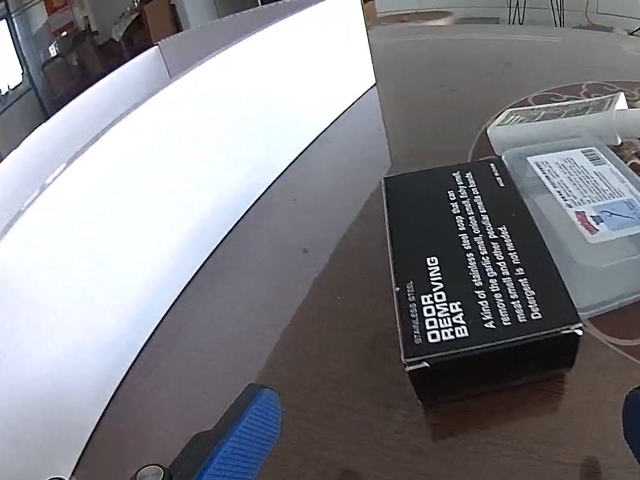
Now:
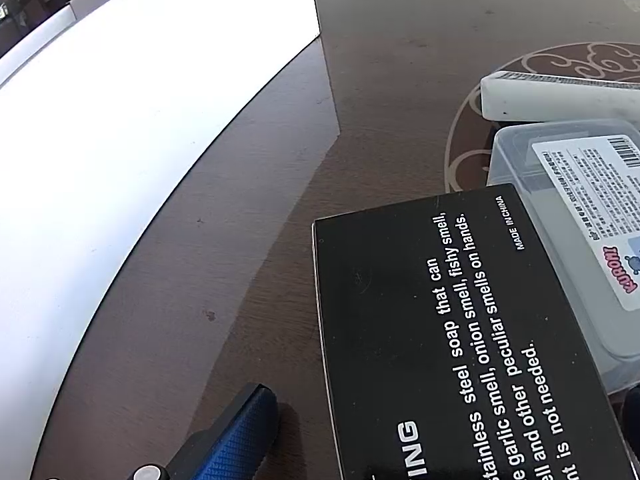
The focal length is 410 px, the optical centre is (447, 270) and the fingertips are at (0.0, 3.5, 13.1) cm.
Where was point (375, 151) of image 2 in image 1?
[418, 160]
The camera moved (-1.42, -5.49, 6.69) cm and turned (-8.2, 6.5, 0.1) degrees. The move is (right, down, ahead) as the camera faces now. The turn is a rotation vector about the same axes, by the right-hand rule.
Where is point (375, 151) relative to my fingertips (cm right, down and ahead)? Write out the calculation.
Same point in image 1: (418, 160)
Lens distortion: small
Corrected for the turn = (418, 160) rotated by (8.2, -6.5, -0.1) degrees = (368, 92)
Disparity in y = 92 - 151 = -59 px
Pixels from centre = 92 - 270 = -178 px
Depth = (focal length * move down - pixels from centre * move ahead) / disparity = (410 * (-5.49) - (-178) * 6.69) / (-59) = (-2250.9 - (-1190.82)) / (-59) = -1060.08 / (-59) = 18.0 cm
Right of the camera ≈ -3.3 cm
Down from the camera ≈ -5.5 cm
From the fingertips = (right, down, depth) - fingertips = (-3.3, -5.5, 18.0) - (0.0, 3.5, 13.1) = (-3.3, -9.0, 4.9) cm
Between the fingers? no
